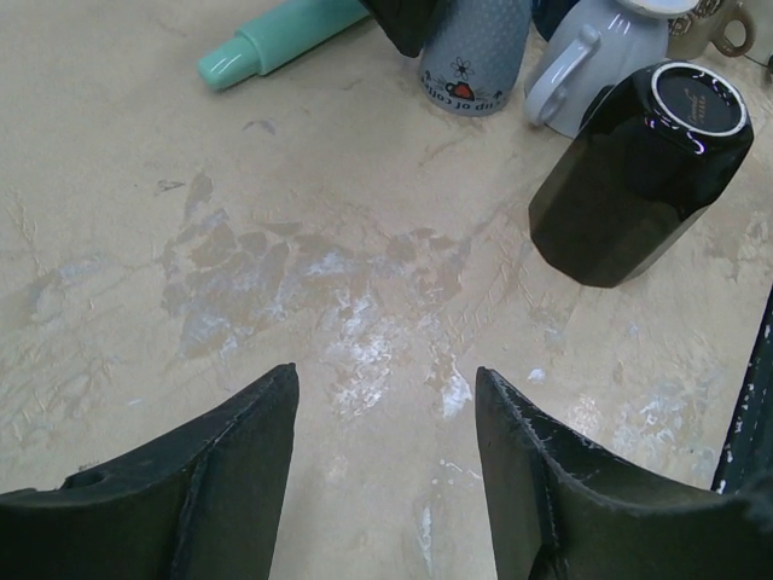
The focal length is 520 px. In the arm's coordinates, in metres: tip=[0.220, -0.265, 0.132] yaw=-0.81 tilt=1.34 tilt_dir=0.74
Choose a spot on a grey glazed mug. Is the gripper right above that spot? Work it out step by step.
Grey glazed mug: pixel (475, 47)
Spot straight below the gripper: (367, 461)
Error right in the picture ≈ 0.054 m
Error up in the picture ≈ 0.239 m
Picture right, in the arm's axes = (cos(yaw), sin(yaw)) = (cos(-0.81), sin(-0.81)) = (0.689, -0.724)
Picture up, in the arm's axes = (-sin(yaw), cos(yaw)) = (0.724, 0.689)
Move = error right × picture right + error up × picture up = 0.054 × (0.689, -0.724) + 0.239 × (0.724, 0.689) = (0.210, 0.126) m
New position = tip + move = (0.220, -0.265) + (0.210, 0.126) = (0.430, -0.139) m
Length of the move = √(0.210² + 0.126²) = 0.245 m
Lined up (within 0.02 m)? 0.245 ≥ 0.02, so no
